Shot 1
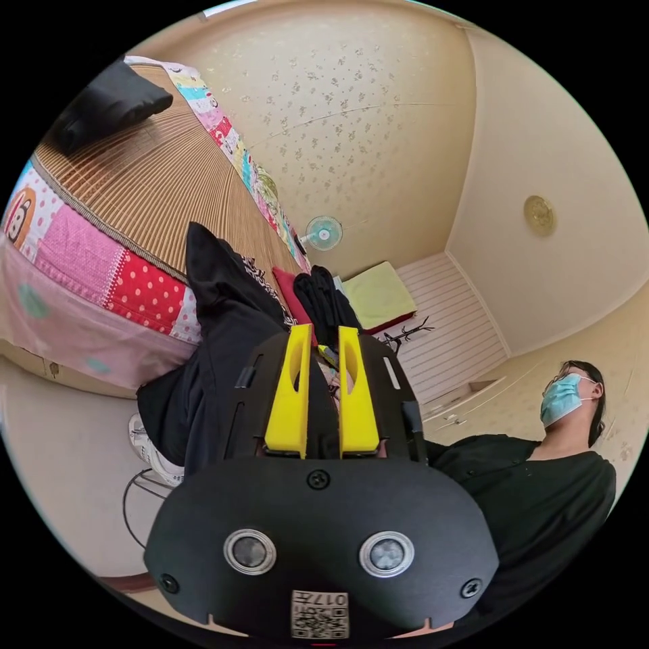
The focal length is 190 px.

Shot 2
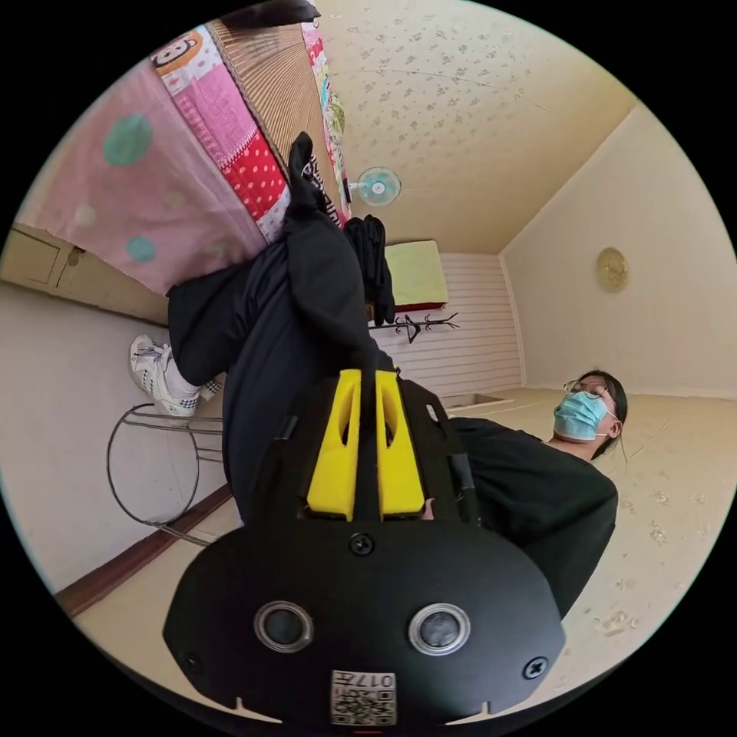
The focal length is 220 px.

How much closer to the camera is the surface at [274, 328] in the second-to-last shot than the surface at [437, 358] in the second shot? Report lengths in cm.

327.3

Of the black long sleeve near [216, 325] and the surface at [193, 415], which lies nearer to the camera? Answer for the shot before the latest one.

surface at [193, 415]

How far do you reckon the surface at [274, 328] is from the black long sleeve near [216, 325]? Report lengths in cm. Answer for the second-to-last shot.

11.2

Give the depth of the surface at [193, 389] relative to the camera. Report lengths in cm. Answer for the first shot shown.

25.2

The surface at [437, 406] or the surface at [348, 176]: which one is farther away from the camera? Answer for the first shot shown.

surface at [437, 406]

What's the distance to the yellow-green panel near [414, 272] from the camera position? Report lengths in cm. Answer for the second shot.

321.8

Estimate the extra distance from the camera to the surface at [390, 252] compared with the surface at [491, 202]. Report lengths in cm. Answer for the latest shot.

97.7

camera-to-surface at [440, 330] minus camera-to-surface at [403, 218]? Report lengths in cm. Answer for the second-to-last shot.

61.3

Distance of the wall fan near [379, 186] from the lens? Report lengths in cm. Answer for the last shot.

171.8

